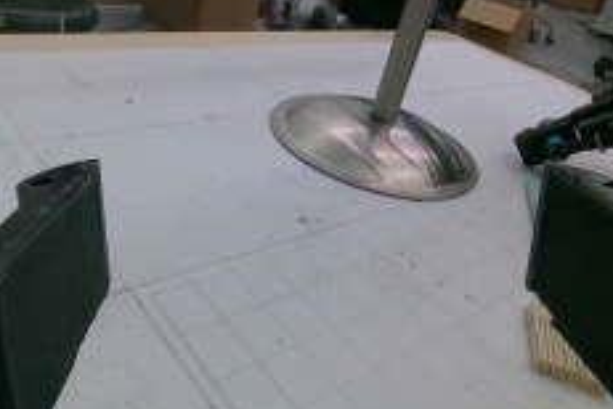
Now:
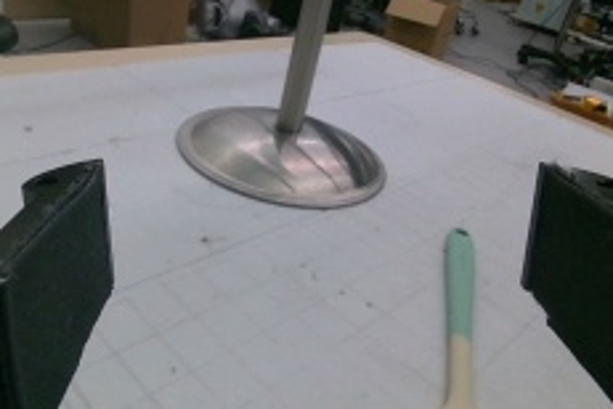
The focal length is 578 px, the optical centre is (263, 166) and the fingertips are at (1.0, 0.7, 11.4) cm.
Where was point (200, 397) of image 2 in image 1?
[307, 369]
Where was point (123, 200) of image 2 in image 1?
[223, 174]
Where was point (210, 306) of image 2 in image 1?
[312, 284]
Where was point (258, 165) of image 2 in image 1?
[351, 153]
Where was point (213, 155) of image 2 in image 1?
[306, 139]
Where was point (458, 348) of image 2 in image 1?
[561, 348]
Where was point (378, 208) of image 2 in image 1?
[472, 204]
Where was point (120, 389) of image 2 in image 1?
[230, 353]
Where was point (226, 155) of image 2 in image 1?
[320, 140]
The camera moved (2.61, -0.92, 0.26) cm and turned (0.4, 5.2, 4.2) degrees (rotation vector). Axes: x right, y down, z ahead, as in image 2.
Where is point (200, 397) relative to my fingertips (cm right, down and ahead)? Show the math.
In image 1: (307, 369)
Lens distortion: small
Corrected for the turn = (307, 369) rotated by (-0.4, -5.2, -4.2) degrees = (269, 371)
Parallax in x = 269 - 200 = 69 px
Pixels from centre = 269 - 263 = 6 px
Depth = (focal length * move right - pixels from centre * move ahead) / parallax = (578 * 2.61 - 6 * 0.26) / 69 = (1508.58 - 1.56) / 69 = 1507.02 / 69 = 21.8 cm
Right of the camera = (x - centre x) * depth / focal length = (200 - 263) * 21.8 / 578 = -2.4 cm
Down from the camera = (y - centre y) * depth / focal length = (397 - 166) * 21.8 / 578 = 8.7 cm
Offset = (right, down, depth) - fingertips = (-2.4, 8.7, 21.8) - (1.0, 0.7, 11.4) = (-3.4, 8.0, 10.4) cm
Would closing now pinch that exact spot? no
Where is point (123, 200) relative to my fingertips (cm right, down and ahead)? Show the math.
In image 1: (223, 174)
Lens distortion: small
Corrected for the turn = (223, 174) rotated by (-0.4, -5.2, -4.2) degrees = (171, 183)
Parallax in x = 171 - 123 = 48 px
Pixels from centre = 171 - 263 = -92 px
Depth = (focal length * move right - pixels from centre * move ahead) / parallax = (578 * 2.61 - (-92) * 0.26) / 48 = (1508.58 - (-23.92)) / 48 = 1532.5 / 48 = 31.9 cm
Right of the camera = (x - centre x) * depth / focal length = (123 - 263) * 31.9 / 578 = -7.7 cm
Down from the camera = (y - centre y) * depth / focal length = (200 - 166) * 31.9 / 578 = 1.9 cm
Offset = (right, down, depth) - fingertips = (-7.7, 1.9, 31.9) - (1.0, 0.7, 11.4) = (-8.7, 1.2, 20.5) cm
Would closing now pinch that exact spot? no
